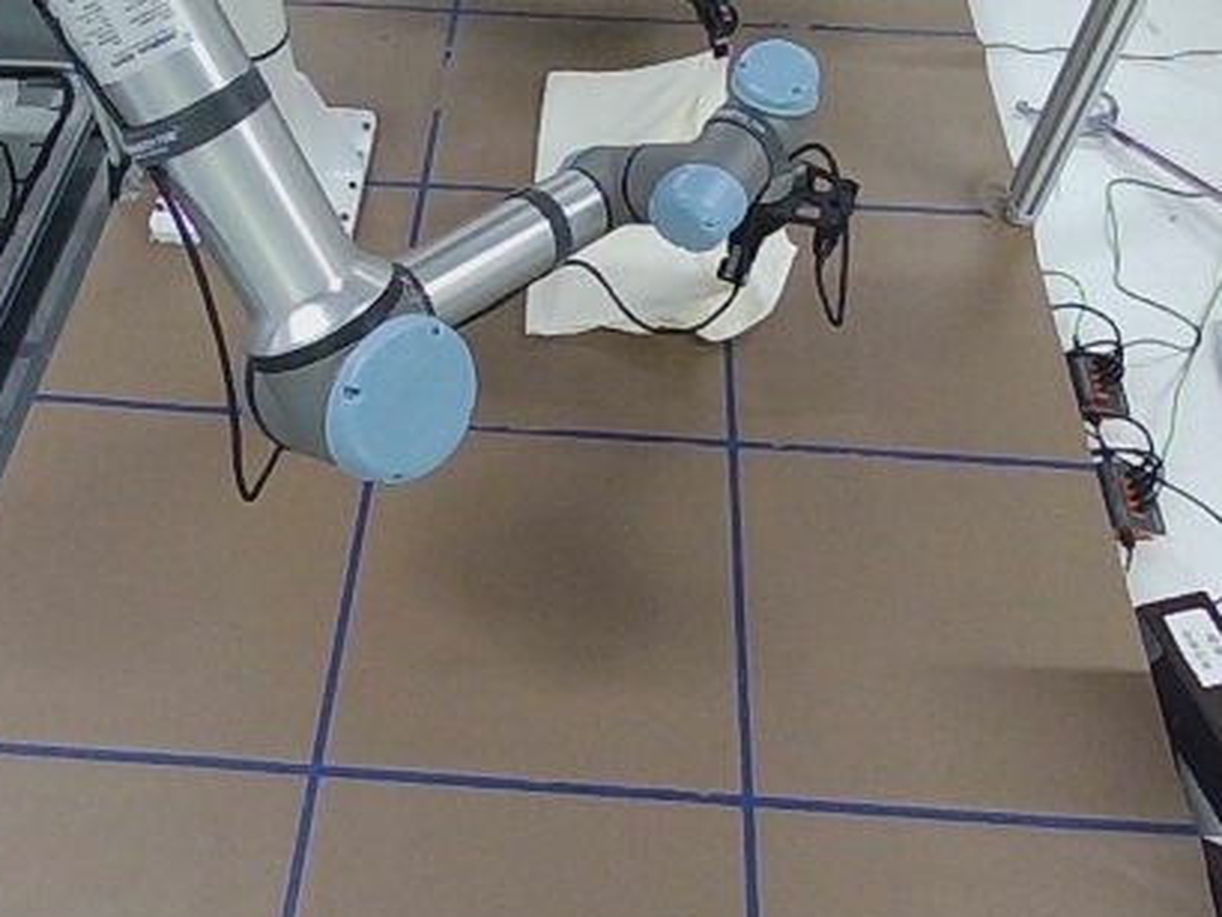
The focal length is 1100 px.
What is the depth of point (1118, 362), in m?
1.37
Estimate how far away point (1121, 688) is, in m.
1.06
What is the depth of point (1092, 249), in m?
1.56
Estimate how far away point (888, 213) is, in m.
1.45
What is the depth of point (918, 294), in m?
1.37
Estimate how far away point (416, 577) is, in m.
1.14
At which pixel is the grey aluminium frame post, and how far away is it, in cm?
(1118, 19), 118.6 cm
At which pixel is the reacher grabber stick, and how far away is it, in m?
(1106, 120), 1.687 m
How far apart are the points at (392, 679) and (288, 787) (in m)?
0.14
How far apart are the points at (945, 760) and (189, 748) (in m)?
0.70
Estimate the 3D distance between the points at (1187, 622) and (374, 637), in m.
0.84
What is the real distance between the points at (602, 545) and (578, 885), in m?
0.35
